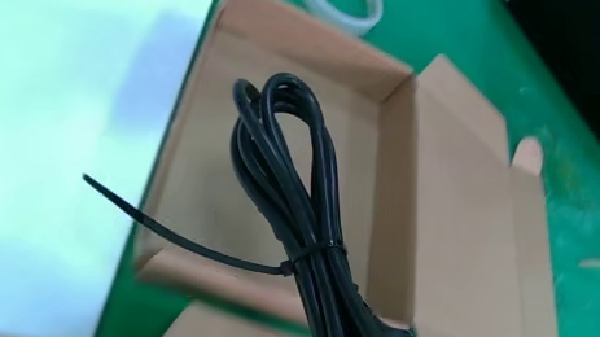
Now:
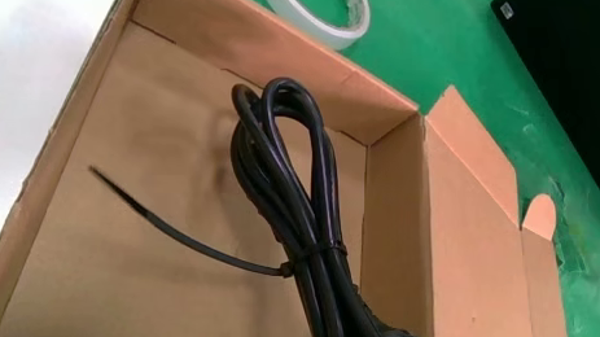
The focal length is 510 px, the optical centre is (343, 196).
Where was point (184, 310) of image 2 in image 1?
hidden
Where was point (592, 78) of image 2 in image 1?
[576, 43]
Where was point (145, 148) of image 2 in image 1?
[232, 104]
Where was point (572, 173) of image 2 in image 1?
[567, 124]
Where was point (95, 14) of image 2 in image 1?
[196, 24]
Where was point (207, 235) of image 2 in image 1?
hidden
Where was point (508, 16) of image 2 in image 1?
out of view
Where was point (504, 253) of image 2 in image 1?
[490, 178]
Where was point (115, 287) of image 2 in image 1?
[220, 182]
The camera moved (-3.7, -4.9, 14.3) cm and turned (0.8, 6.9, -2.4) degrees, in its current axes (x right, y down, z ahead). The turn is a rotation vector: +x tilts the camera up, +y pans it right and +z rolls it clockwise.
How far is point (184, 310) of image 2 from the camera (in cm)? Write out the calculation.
Match in image 1: hidden, so can't triangulate
Depth ~ 23.3 cm
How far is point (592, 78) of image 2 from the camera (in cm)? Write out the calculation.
Match in image 1: (576, 43)
Lens distortion: small
Without the rotation = (576, 43) rotated by (-0.8, -6.9, 2.4) degrees = (510, 66)
Disparity in x = 510 - 592 = -82 px
Pixels from centre = 510 - 343 = 167 px
Depth = (focal length * move right - pixels from centre * move ahead) / disparity = (510 * (-3.7) - 167 * 14.3) / (-82) = (-1887 - 2388.1) / (-82) = -4275.1 / (-82) = 52.1 cm
